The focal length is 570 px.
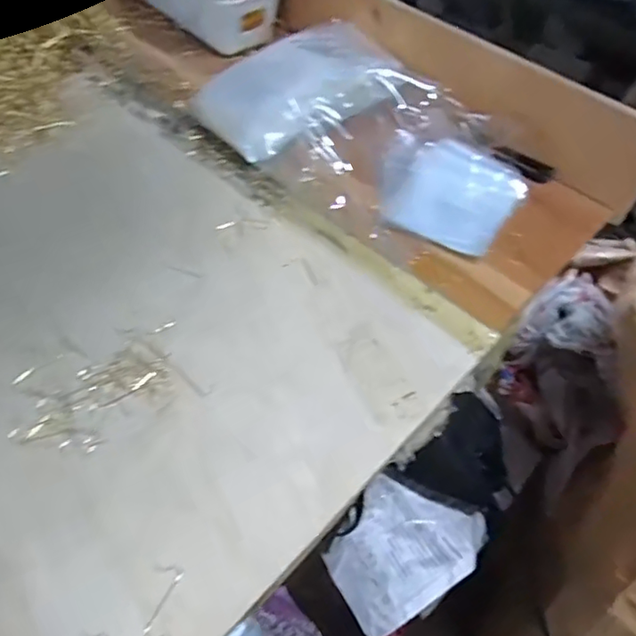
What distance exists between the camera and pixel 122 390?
0.381 meters

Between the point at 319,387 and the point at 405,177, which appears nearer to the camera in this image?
the point at 319,387

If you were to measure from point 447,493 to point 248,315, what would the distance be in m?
0.326

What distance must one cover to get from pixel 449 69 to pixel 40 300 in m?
0.426

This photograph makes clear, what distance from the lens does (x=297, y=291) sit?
0.438 metres

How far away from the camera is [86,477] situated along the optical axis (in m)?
0.344

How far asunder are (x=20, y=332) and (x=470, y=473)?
42.9 centimetres

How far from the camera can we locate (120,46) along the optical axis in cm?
62.8

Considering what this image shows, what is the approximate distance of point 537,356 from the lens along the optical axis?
0.678 metres

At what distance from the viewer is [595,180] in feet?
1.692

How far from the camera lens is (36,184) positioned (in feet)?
1.573

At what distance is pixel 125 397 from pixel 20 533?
0.315 ft

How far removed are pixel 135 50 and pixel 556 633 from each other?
2.485 feet

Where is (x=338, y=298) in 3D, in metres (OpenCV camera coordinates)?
(0.015, -0.015, 0.437)

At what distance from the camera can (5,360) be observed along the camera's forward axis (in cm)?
38.7

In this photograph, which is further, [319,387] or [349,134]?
[349,134]

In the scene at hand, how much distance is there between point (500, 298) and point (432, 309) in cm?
5.7

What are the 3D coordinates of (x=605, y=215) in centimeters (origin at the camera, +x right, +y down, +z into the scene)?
(26.0, -9.3, 51.8)

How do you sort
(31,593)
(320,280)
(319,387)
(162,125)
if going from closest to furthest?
(31,593) < (319,387) < (320,280) < (162,125)

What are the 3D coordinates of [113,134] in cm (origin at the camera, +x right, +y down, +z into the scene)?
(-19.2, -17.3, 53.9)

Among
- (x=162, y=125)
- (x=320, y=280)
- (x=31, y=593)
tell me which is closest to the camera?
(x=31, y=593)

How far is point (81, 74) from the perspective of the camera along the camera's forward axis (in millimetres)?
593

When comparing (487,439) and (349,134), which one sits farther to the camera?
(487,439)
